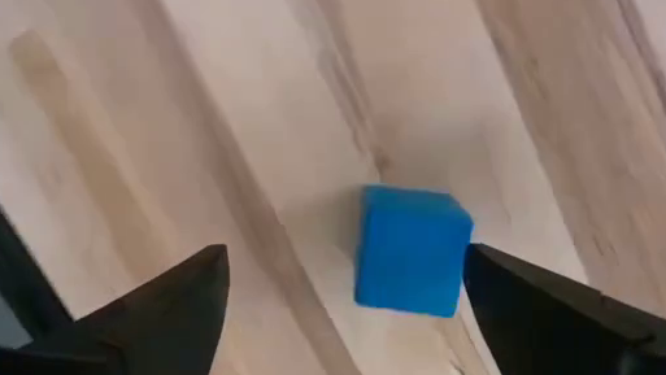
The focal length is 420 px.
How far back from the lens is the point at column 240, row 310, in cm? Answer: 16.0 centimeters
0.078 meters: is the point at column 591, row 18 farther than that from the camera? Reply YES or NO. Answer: YES
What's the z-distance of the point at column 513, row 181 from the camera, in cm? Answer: 14.4 centimeters
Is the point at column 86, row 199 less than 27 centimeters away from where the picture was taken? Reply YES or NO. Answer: YES
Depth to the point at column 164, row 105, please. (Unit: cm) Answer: 14.3 centimeters
